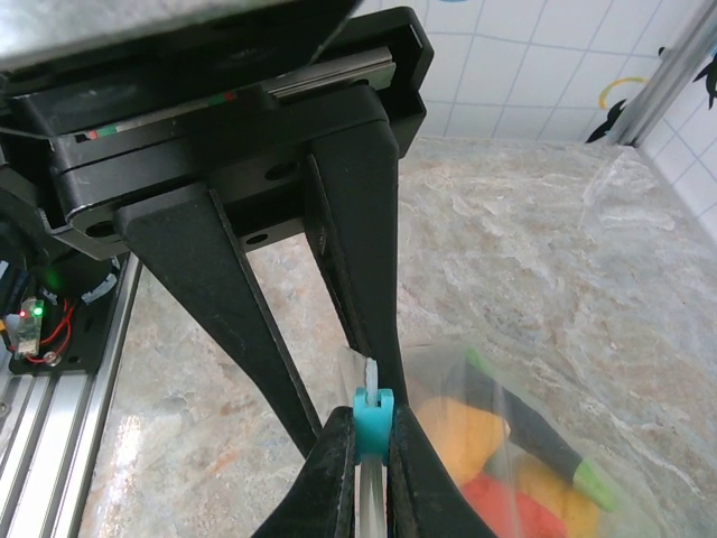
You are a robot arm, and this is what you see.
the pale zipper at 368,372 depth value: 3.9 in
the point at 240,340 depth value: 3.8 in
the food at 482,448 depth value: 14.5 in
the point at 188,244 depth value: 3.6 in
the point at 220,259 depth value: 3.7 in
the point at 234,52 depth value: 2.8 in
